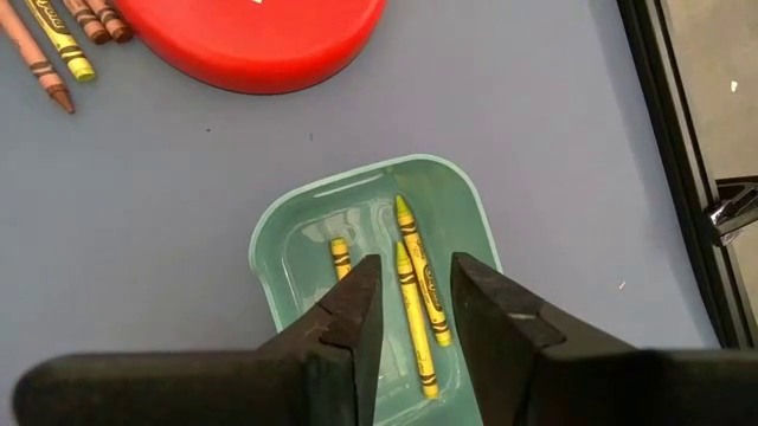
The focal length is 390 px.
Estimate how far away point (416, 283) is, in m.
0.219
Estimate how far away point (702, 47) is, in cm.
29.0
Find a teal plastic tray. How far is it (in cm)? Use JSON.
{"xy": [340, 206], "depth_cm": 21.3}
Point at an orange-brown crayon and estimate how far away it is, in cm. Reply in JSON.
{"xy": [32, 55], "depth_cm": 17.5}
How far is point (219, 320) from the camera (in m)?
0.197
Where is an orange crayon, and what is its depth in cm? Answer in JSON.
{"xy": [120, 30], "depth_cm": 18.5}
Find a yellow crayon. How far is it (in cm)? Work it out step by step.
Pixel: (406, 223)
Endpoints: (398, 195), (446, 345)
Apparent size = sqrt((446 - 398)^2 + (345 - 195)^2) = 157 px
True size: about 9.0 cm
Depth = focal length * true size / apparent size = 390 * 9.0 / 157 = 22.4 cm
